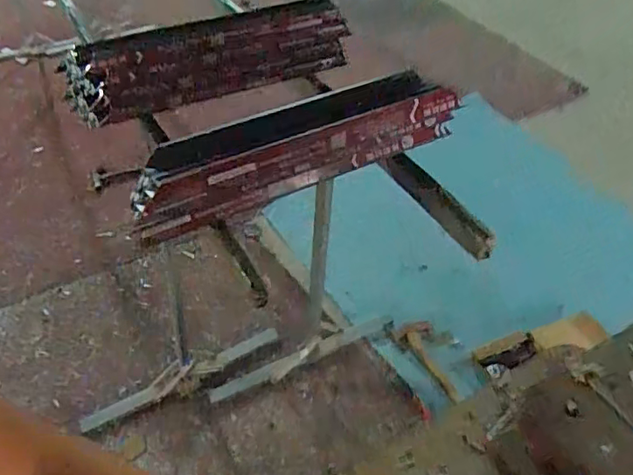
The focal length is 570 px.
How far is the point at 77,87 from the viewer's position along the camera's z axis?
92.6 centimetres

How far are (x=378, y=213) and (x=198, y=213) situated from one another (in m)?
1.152

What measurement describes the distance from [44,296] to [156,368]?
52.3 centimetres

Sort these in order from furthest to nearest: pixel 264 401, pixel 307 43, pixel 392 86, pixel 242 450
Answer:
pixel 264 401, pixel 242 450, pixel 307 43, pixel 392 86

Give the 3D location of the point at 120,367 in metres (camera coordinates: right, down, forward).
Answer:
(-0.578, 0.383, 1.653)

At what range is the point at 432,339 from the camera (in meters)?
1.793

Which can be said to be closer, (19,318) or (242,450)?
(242,450)

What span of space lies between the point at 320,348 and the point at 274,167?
3.280 feet

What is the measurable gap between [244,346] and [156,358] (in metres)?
0.266

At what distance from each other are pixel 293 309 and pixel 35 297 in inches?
33.86

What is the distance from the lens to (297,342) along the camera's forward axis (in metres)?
1.729

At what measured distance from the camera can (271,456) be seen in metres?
1.470

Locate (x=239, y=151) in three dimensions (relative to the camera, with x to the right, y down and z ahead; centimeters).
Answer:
(-10.3, -11.6, 76.3)

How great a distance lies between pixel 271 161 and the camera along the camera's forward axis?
0.793 meters

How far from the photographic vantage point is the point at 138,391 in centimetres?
163.3

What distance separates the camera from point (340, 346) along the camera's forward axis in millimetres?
1755

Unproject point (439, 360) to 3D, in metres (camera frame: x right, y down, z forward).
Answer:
(0.357, 0.359, 1.684)

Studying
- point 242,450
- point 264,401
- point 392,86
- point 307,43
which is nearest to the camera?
point 392,86

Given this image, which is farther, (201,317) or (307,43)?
(201,317)

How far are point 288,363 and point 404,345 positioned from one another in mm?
360

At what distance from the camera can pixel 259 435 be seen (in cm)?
152.0

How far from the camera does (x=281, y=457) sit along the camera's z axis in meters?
1.482

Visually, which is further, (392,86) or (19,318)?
(19,318)
